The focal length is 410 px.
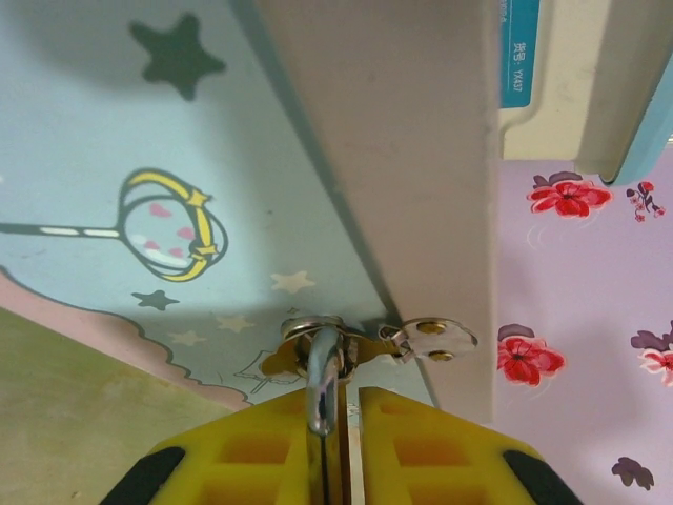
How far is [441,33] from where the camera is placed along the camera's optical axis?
3.7cm

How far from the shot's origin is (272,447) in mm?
70

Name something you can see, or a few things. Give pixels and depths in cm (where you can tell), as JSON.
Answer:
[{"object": "small silvery ring", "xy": [426, 337]}, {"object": "flat blue cartoon-printed tin", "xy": [158, 189], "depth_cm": 5.3}]

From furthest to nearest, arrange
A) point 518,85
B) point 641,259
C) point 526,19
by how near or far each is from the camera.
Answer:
1. point 641,259
2. point 518,85
3. point 526,19

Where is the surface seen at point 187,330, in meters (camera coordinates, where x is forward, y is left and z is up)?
(0.080, 0.029, -0.015)

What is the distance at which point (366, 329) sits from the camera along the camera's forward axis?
7.7 cm

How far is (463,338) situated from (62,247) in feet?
0.228

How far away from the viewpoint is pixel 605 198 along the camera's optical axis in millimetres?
653

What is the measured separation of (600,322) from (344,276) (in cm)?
65.0

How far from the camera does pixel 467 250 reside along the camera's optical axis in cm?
5.9

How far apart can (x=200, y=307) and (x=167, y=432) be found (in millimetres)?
83

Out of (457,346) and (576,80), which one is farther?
(576,80)

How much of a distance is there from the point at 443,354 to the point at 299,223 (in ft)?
0.148

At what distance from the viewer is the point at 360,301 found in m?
0.070

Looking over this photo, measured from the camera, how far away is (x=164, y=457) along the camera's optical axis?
0.063 metres

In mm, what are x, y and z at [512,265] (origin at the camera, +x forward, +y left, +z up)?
(658, -281, -21)

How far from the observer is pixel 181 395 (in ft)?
0.457

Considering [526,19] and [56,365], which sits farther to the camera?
[526,19]
